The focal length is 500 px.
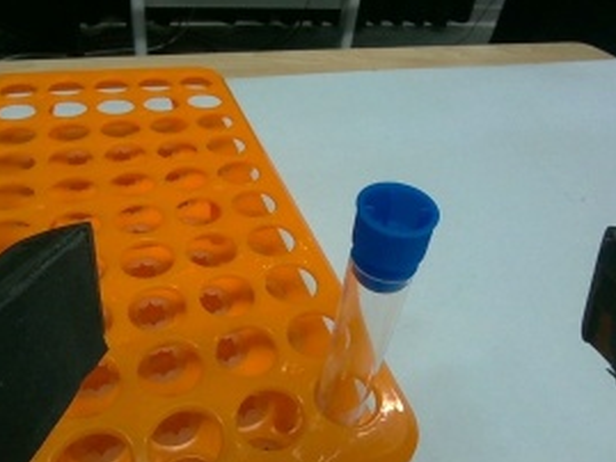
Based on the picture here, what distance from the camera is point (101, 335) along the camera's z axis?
86 millimetres

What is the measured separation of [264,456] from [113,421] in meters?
0.040

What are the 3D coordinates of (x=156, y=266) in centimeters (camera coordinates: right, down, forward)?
(-5.3, 1.3, 17.4)

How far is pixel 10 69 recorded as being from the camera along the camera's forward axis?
39.5 cm

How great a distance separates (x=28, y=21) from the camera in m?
1.539

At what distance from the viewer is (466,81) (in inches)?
18.25

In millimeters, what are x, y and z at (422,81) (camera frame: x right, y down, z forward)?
(102, -134, 446)

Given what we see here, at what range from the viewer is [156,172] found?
0.211 m

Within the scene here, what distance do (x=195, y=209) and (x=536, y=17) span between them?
4.792 feet

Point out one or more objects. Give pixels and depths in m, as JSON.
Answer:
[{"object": "orange rack", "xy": [143, 250], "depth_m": 0.177}]

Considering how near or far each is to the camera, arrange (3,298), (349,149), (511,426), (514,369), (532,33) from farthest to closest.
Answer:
(532,33)
(349,149)
(514,369)
(511,426)
(3,298)

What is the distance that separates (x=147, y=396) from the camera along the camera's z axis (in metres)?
0.134

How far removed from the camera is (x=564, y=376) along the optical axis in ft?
0.723

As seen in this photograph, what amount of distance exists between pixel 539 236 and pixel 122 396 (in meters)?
0.251

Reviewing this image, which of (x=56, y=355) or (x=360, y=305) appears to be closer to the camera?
(x=56, y=355)

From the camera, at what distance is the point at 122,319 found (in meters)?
0.153

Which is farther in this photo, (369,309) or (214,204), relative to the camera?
(214,204)

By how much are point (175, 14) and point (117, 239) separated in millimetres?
2080
